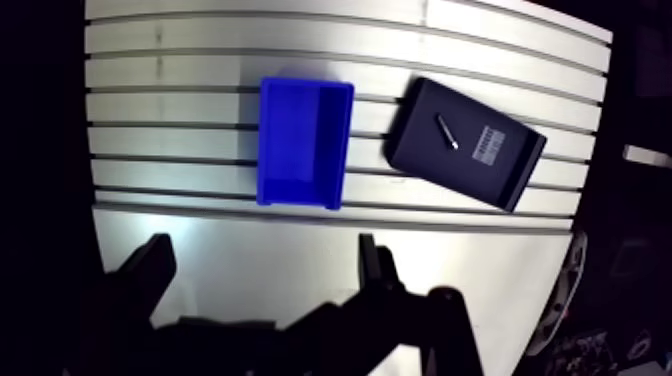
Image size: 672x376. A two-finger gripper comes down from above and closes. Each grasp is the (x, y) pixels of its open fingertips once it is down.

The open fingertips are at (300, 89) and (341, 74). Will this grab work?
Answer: No

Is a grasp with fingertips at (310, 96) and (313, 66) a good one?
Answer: Yes

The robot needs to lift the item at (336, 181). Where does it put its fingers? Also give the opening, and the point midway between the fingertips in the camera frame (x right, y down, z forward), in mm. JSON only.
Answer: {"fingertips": [[243, 131], [287, 131]], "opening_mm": 53, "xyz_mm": [-80, -80, 451]}

